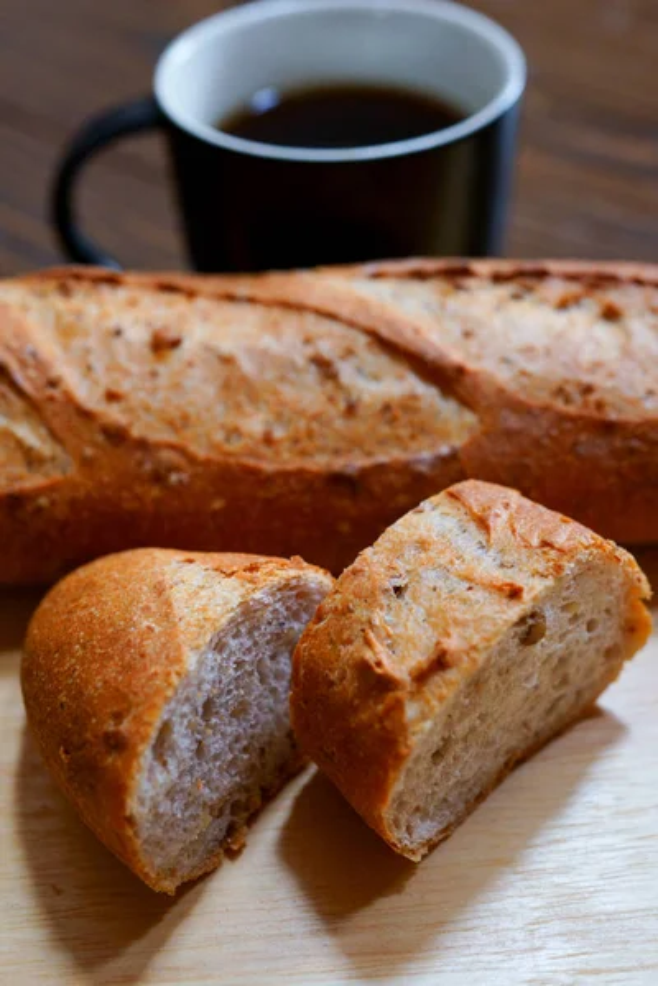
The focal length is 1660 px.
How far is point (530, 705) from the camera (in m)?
0.316
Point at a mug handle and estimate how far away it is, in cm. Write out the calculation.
Position in the image: (76, 161)
Opposite edges: (63, 248), (135, 99)
Span in pixels = √((135 − 63)² + (248 − 99)²) = 165 px
Real span ≈ 3.8 cm
Distance = focal length × real span ÷ span in pixels = 1660 × 3.8 ÷ 165 = 38.2 cm
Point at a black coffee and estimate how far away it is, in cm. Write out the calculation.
Position in the image: (339, 117)
Opposite edges: (217, 124), (461, 114)
Span in pixels = √((461 − 217)² + (124 − 114)²) = 244 px
Real span ≈ 5.7 cm
Distance = focal length × real span ÷ span in pixels = 1660 × 5.7 ÷ 244 = 38.8 cm
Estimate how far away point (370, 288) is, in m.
0.361
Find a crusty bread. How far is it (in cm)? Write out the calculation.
Position in the image: (459, 654)
Opposite edges: (334, 779), (584, 529)
Span in pixels = √((584 − 334)² + (779 − 529)²) = 354 px
Real span ≈ 6.5 cm
Distance = focal length × real span ÷ span in pixels = 1660 × 6.5 ÷ 354 = 30.5 cm
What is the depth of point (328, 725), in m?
0.300
